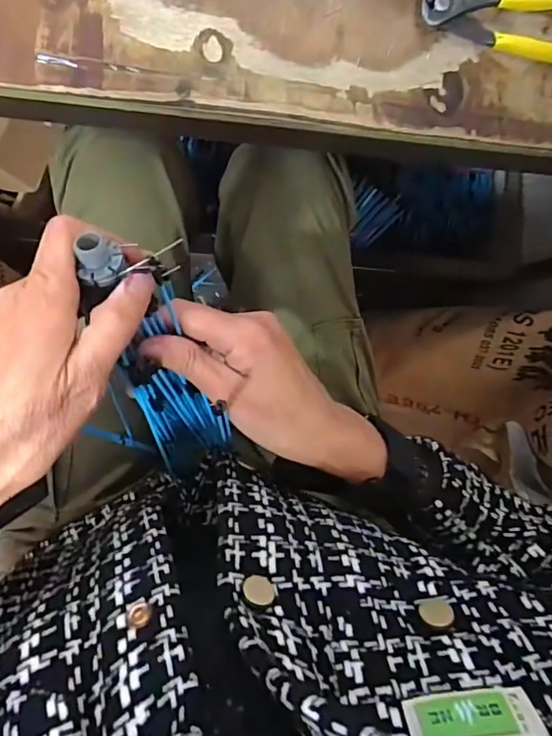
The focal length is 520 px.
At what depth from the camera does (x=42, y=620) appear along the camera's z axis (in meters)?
0.248

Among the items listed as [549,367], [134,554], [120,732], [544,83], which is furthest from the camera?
[549,367]

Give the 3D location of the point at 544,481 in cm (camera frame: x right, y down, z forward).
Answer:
(41.1, 17.1, 82.3)

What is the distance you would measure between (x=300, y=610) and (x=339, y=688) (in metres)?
0.038

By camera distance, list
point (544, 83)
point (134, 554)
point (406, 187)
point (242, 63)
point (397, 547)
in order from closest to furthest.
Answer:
point (134, 554) → point (397, 547) → point (242, 63) → point (544, 83) → point (406, 187)

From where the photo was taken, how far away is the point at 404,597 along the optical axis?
0.267 meters

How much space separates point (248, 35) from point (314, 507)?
323 millimetres

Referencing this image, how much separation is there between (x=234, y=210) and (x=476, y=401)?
2.294 ft

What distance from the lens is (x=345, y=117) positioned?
35.8 cm

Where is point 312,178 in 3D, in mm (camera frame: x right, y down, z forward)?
(30, -160, 427)

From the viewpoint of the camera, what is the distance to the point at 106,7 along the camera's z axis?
329 mm

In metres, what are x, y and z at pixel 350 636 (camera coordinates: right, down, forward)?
(0.033, 0.120, 0.243)

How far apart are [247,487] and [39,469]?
0.128 m

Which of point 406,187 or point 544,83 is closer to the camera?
point 544,83

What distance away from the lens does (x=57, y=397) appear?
21.8cm

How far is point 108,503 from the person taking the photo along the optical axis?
0.432 meters

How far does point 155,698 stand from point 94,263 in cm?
17.8

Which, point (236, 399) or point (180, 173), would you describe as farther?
point (180, 173)

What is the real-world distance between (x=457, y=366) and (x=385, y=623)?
29.93 inches

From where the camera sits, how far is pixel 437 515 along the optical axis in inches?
13.67

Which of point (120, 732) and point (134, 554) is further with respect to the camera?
point (134, 554)

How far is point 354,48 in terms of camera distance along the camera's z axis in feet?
1.180

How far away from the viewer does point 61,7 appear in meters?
0.324
